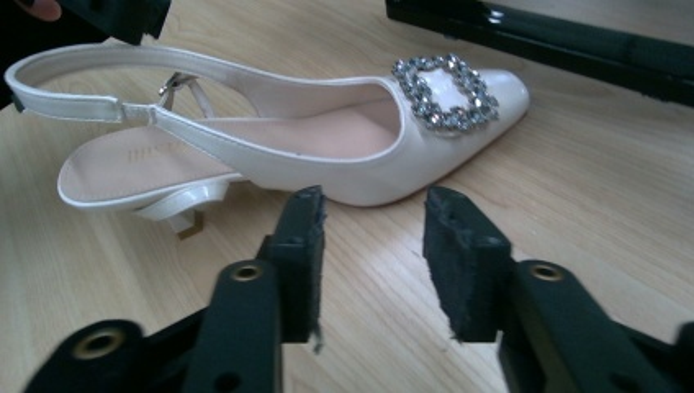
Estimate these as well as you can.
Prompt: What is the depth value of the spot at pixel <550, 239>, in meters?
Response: 0.162m.

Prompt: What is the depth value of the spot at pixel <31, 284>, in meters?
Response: 0.233m.

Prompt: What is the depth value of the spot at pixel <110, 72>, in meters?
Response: 0.367m.

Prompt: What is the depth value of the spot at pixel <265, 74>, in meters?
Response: 0.197m.

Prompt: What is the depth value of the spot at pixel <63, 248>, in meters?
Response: 0.244m.

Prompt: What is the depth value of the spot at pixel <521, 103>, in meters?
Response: 0.193m.

